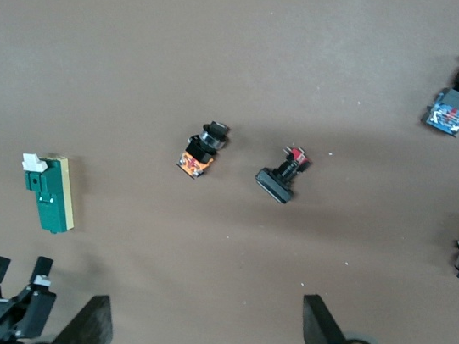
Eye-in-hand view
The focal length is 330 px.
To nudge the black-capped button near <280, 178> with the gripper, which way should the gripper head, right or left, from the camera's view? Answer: Right.
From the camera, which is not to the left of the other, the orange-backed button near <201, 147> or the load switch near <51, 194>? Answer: The orange-backed button.
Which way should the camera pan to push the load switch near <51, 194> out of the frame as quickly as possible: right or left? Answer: Right.
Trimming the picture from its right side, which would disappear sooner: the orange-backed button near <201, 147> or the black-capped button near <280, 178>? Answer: The black-capped button.
